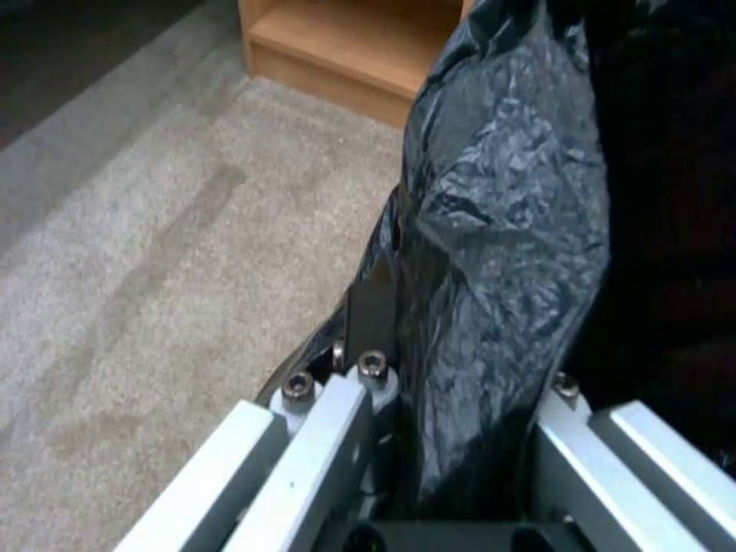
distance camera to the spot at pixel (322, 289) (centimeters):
48.1
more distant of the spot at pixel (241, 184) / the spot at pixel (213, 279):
spot at pixel (241, 184)
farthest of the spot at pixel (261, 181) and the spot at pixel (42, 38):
spot at pixel (42, 38)
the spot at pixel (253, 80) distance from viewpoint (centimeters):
71.3
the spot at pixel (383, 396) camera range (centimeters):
9.5
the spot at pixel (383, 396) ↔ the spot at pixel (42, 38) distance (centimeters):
98.4
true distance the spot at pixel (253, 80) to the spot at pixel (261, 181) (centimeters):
22.7
